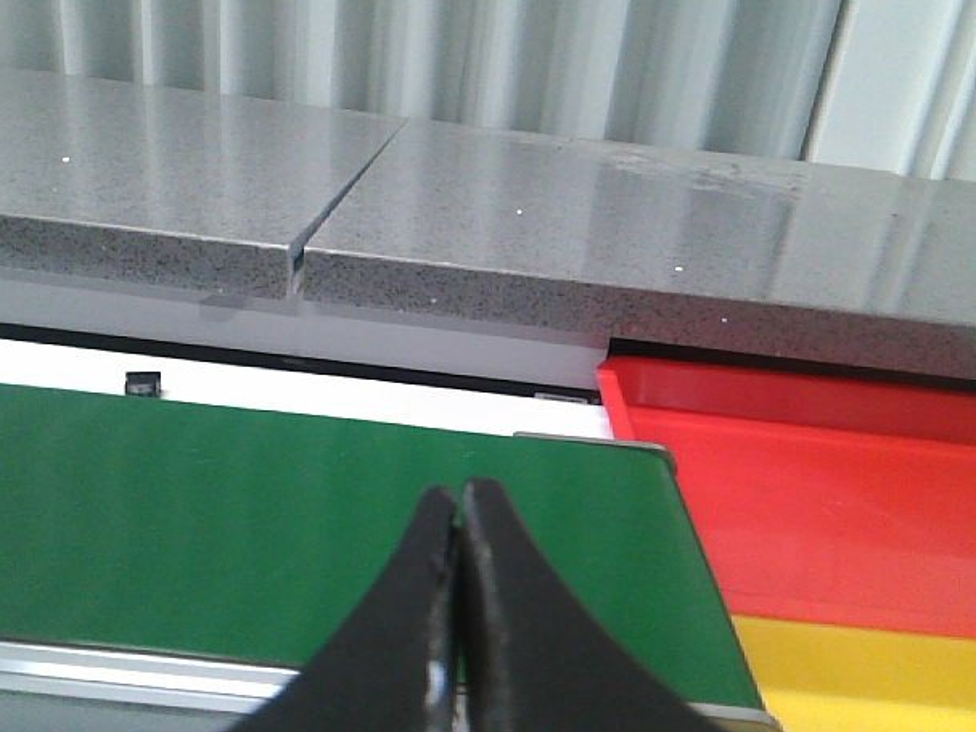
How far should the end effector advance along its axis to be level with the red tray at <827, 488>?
13.0 inches
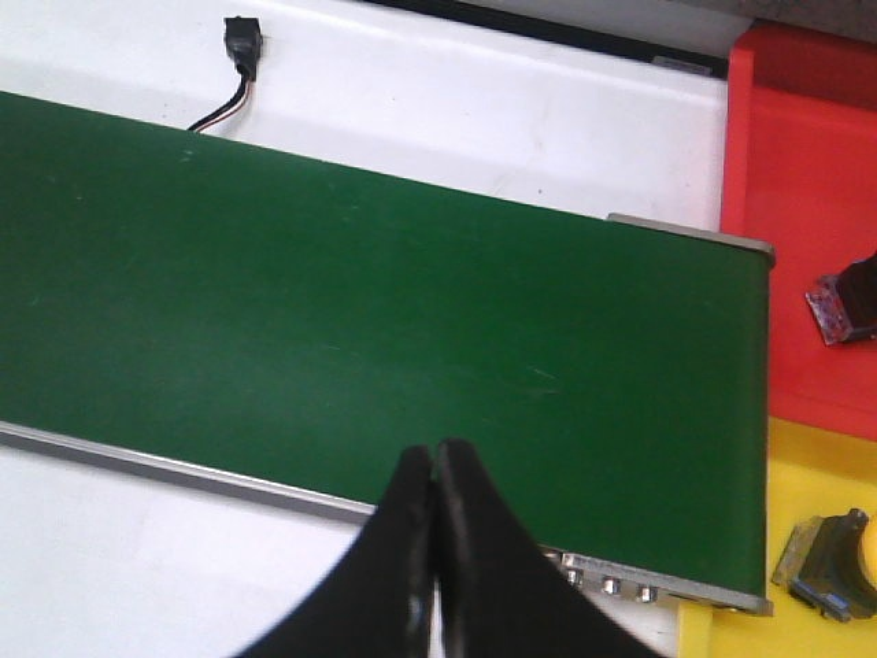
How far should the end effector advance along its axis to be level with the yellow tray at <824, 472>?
7.5 inches
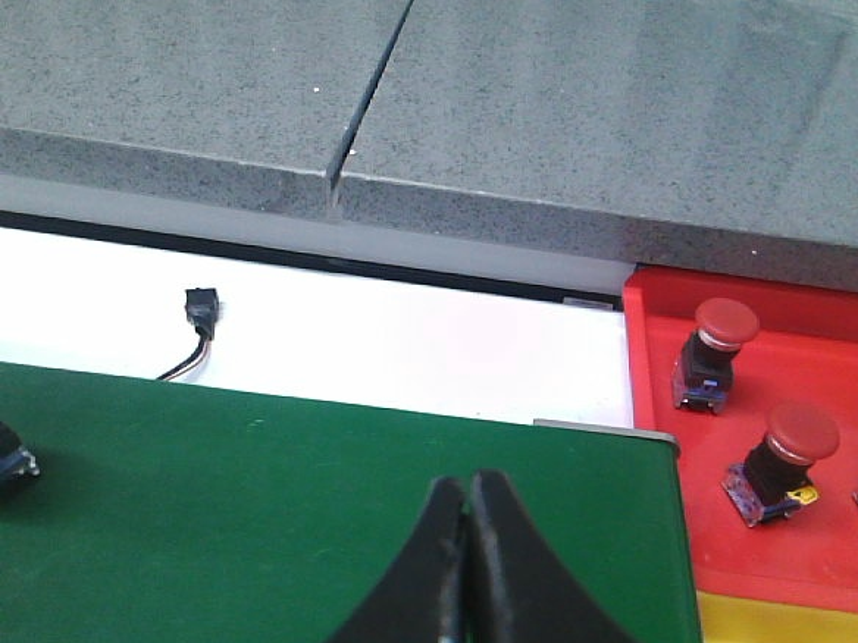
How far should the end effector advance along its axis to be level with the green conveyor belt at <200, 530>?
6.9 inches
